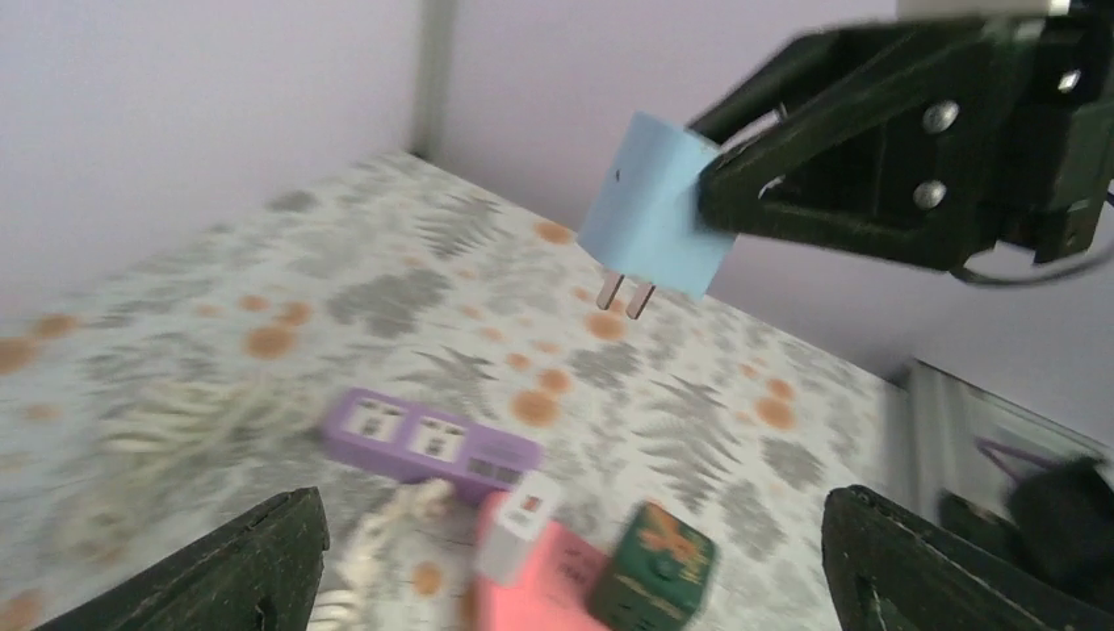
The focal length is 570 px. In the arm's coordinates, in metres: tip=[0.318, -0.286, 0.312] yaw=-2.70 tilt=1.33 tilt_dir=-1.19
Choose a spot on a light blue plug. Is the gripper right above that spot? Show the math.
Light blue plug: at (650, 210)
Going straight down, the gripper lands: below the picture
Error right in the picture ~ 0.019 m
Error up in the picture ~ 0.086 m
Picture right, in the arm's axes = (cos(yaw), sin(yaw)) = (cos(-2.70), sin(-2.70)) = (-0.904, -0.427)
Picture up, in the arm's axes = (-sin(yaw), cos(yaw)) = (0.427, -0.904)
Move = error right * picture right + error up * picture up = 0.019 * (-0.904, -0.427) + 0.086 * (0.427, -0.904) = (0.020, -0.086) m
Goal = tip + move = (0.318, -0.286) + (0.020, -0.086) = (0.338, -0.372) m
Length of the move = sqrt(0.020**2 + (-0.086)**2) = 0.088 m
Lined up (within 0.02 m)? 0.088 >= 0.02, so no
